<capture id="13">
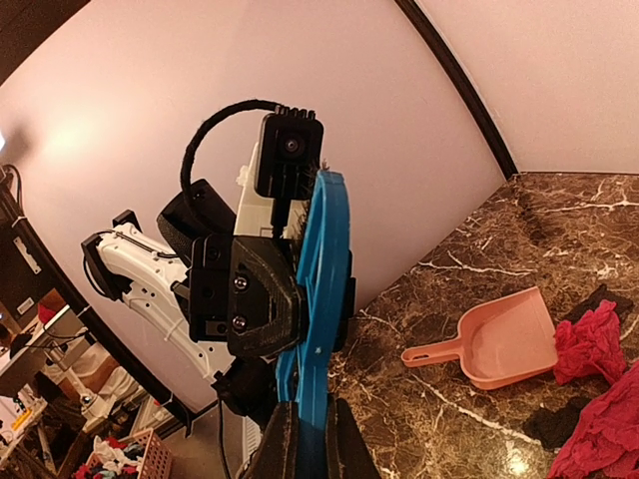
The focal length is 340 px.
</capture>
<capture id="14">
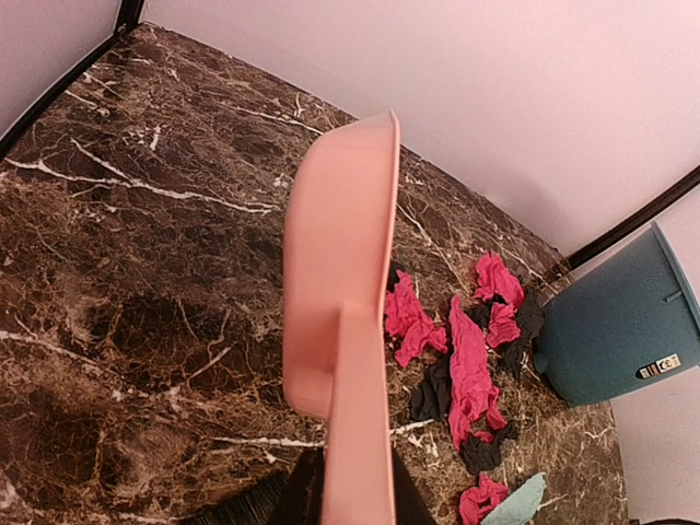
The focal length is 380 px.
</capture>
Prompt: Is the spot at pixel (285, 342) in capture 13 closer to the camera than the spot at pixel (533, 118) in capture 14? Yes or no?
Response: Yes

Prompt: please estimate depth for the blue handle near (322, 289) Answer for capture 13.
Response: 3.5 inches

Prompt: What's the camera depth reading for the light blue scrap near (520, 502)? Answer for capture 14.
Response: 13.6 inches

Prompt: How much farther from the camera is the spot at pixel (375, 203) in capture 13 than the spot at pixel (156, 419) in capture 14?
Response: 19.4 inches

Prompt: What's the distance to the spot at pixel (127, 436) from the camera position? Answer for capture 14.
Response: 8.3 inches

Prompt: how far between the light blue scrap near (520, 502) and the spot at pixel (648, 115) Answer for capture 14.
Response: 30.5 inches

